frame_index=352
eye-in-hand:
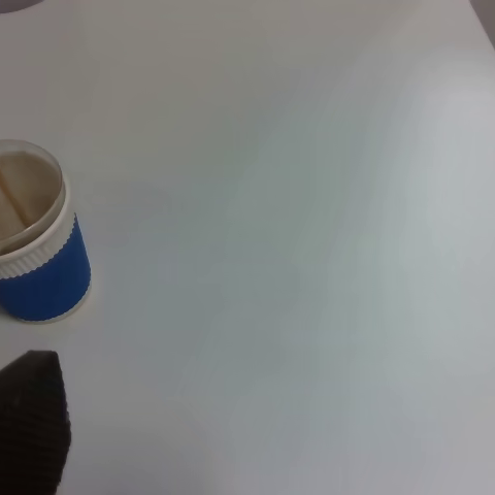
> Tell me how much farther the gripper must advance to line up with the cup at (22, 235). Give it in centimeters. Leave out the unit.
20.3
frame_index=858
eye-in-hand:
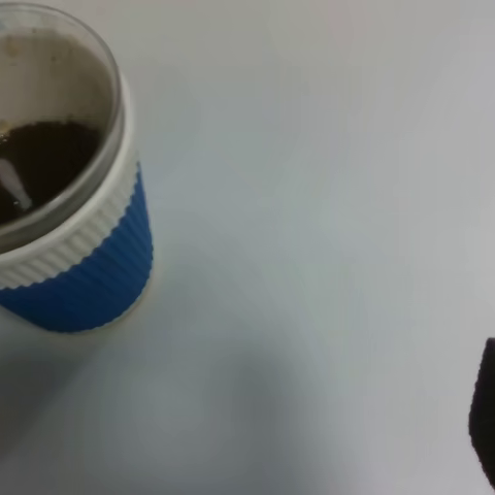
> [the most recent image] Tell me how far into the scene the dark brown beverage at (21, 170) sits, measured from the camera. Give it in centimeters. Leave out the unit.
20.6
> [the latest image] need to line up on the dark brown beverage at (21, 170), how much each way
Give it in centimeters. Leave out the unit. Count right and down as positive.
(-6.1, -2.0)
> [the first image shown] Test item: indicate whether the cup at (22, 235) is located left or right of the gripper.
left
